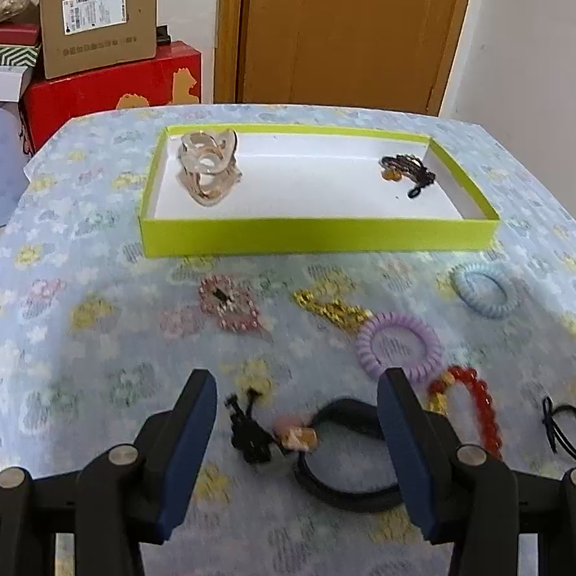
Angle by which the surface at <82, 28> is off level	89°
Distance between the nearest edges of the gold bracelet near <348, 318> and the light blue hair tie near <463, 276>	7.5 cm
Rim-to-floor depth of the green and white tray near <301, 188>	2.9 cm
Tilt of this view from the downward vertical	44°
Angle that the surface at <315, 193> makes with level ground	1°
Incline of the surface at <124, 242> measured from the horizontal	0°
